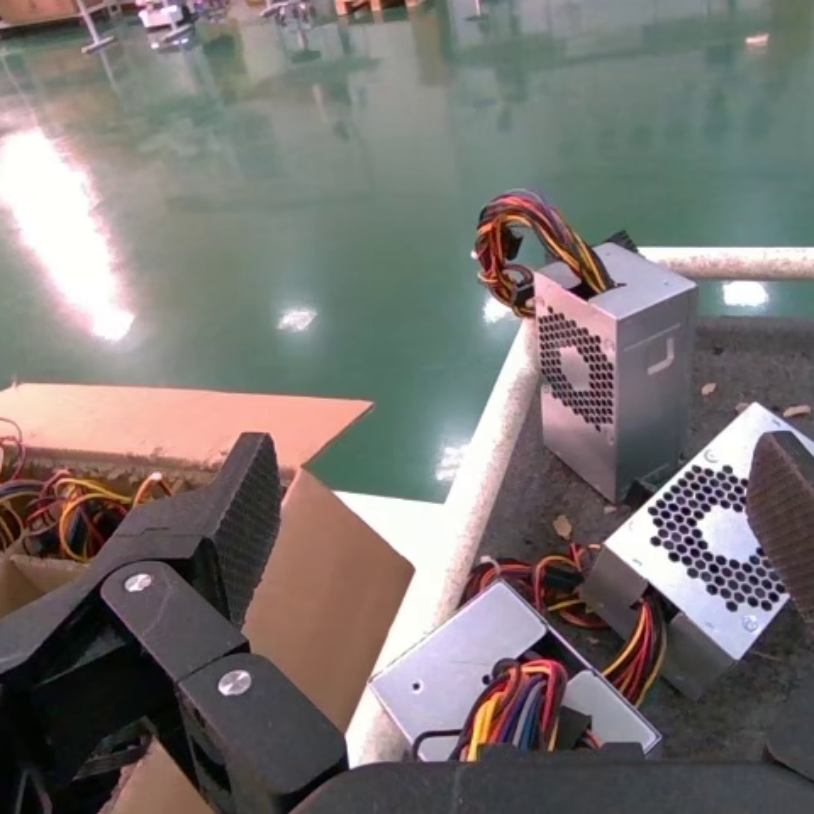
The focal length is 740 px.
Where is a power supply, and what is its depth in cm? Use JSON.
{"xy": [614, 338], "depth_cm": 45.3}
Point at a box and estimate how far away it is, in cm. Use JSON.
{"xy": [116, 433], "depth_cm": 58.6}
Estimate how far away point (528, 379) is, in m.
0.599
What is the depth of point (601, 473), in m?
0.531
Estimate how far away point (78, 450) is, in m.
0.563
